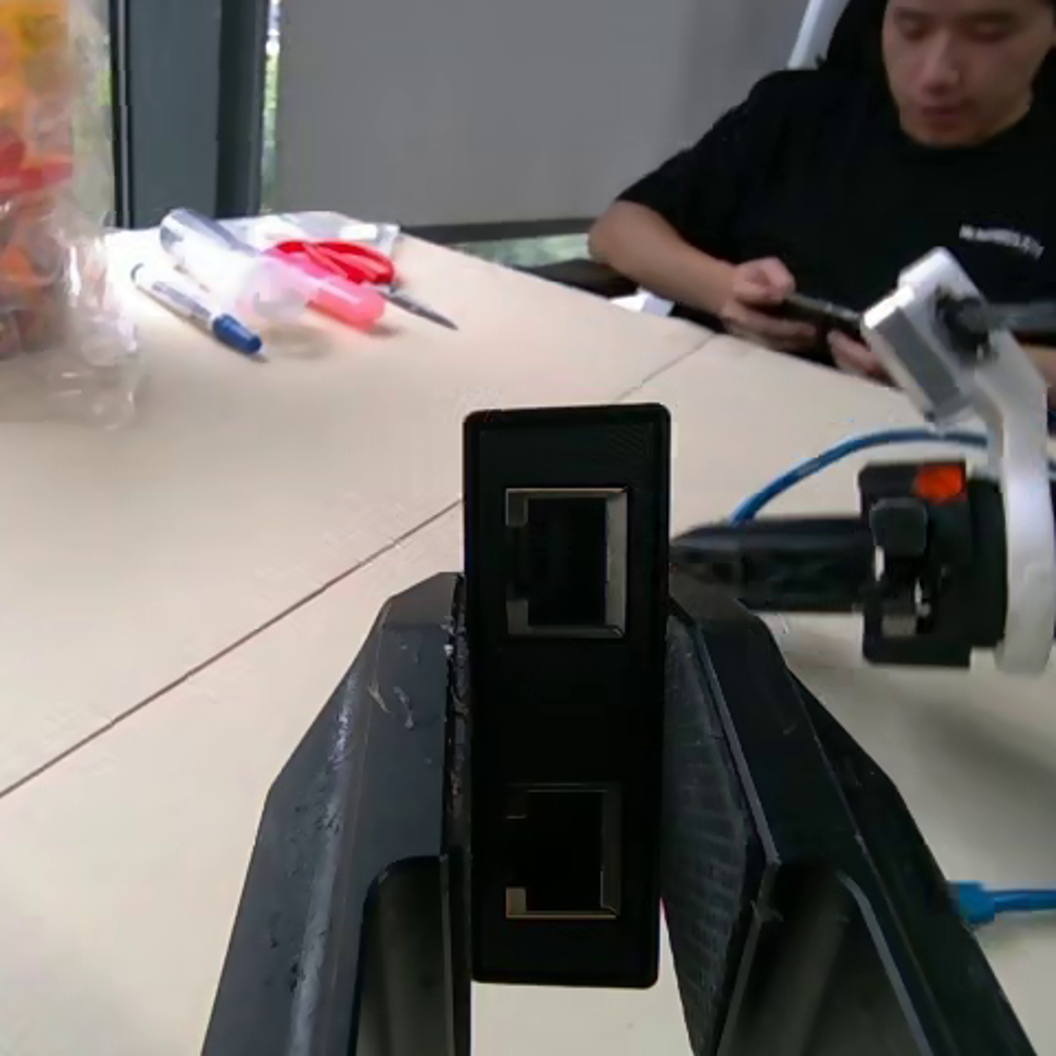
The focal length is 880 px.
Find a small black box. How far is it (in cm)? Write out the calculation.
Location: (566, 663)
Edge pixels: (567, 408), (567, 984)
Size in pixels = 984 − 408 = 576 px
Actual size ≈ 5.5 cm
Depth = focal length × actual size ÷ size in pixels = 880 × 5.5 ÷ 576 = 8.4 cm
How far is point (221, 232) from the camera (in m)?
0.54
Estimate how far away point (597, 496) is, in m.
0.08
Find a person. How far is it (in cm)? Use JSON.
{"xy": [929, 179], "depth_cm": 87.7}
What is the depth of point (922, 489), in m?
0.26
